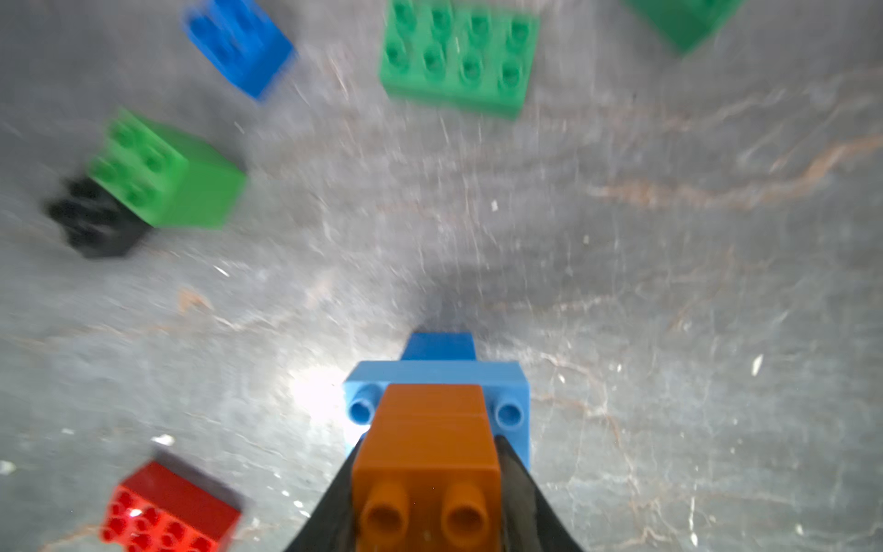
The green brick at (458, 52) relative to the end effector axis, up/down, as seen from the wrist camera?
10.8 cm up.
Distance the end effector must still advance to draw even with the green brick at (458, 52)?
9.2 cm.
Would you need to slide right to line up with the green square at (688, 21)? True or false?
True.
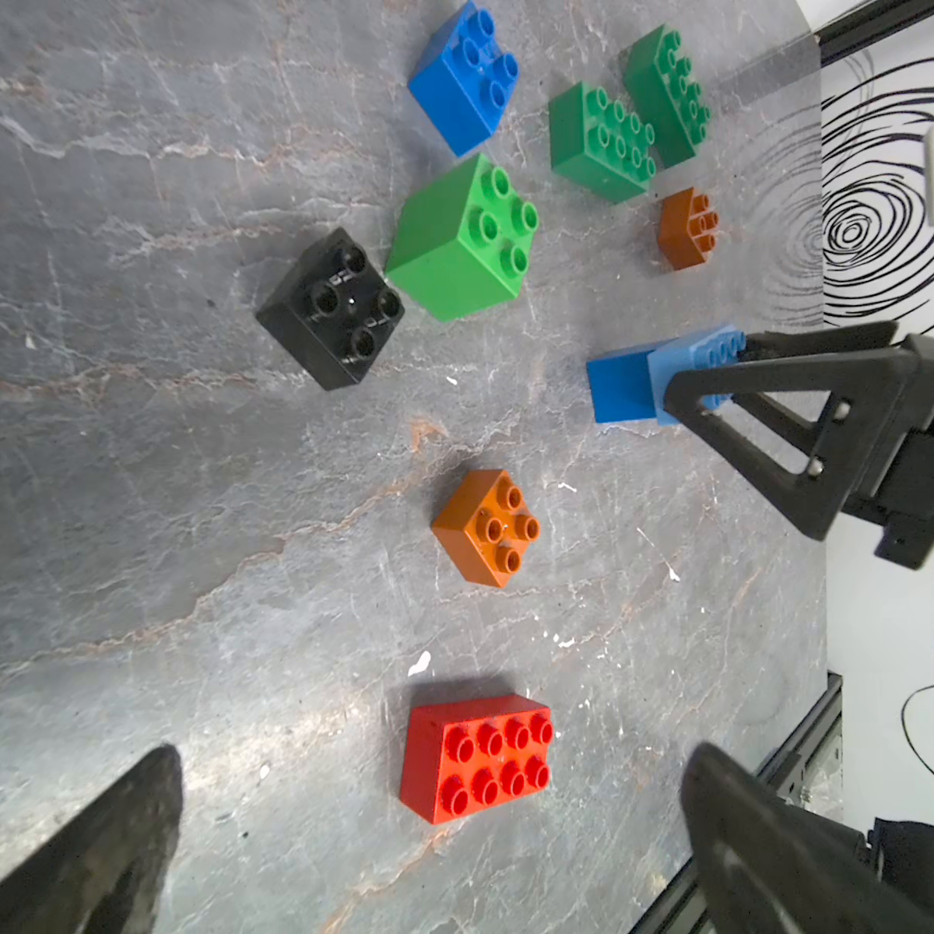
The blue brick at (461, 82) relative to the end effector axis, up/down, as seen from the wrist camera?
12.1 cm up.
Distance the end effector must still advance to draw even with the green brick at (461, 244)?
11.3 cm.
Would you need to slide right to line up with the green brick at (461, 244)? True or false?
True.
